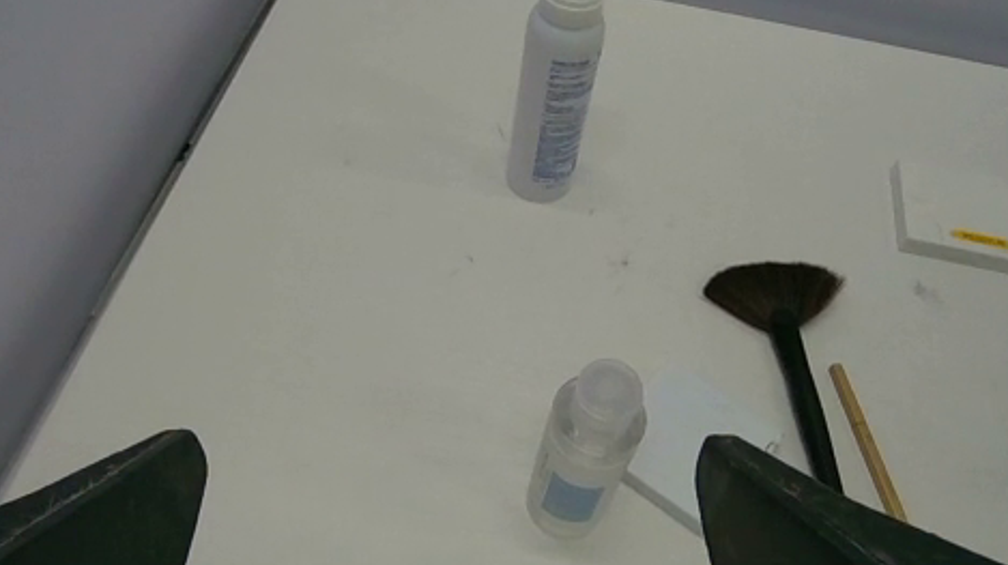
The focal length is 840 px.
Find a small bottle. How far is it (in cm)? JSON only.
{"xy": [564, 39], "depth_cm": 44.1}
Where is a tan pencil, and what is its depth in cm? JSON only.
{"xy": [884, 484], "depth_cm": 44.3}
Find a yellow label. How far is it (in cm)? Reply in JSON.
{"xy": [959, 233], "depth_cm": 53.9}
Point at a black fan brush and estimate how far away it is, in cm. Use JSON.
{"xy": [770, 295], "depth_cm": 50.0}
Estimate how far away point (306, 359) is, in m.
0.46
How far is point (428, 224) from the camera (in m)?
0.52
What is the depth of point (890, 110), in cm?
61.9
